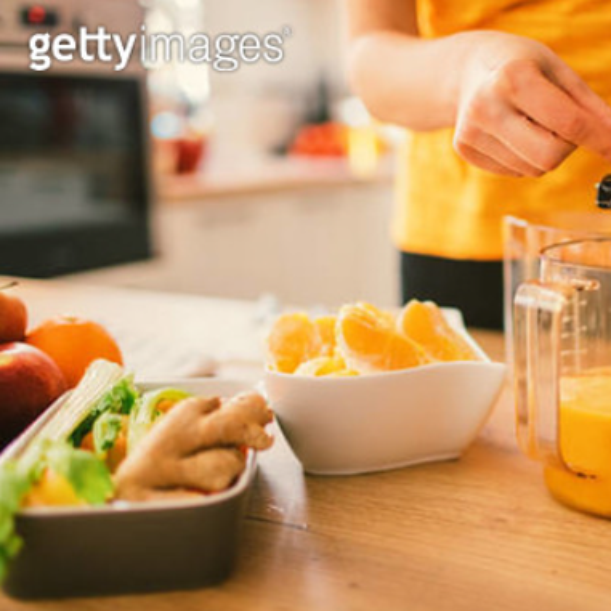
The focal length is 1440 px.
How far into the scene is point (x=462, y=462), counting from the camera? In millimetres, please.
965 millimetres.
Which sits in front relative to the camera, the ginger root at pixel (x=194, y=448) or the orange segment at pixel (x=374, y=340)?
I'd say the ginger root.
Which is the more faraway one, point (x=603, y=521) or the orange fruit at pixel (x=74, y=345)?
The orange fruit at pixel (x=74, y=345) is further away.
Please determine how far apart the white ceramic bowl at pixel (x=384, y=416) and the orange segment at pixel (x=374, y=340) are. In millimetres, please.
~49 millimetres
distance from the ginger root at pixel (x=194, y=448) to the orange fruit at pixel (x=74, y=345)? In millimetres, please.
Close to 261 millimetres.
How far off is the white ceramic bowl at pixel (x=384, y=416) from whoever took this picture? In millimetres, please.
I'd estimate 925 millimetres.
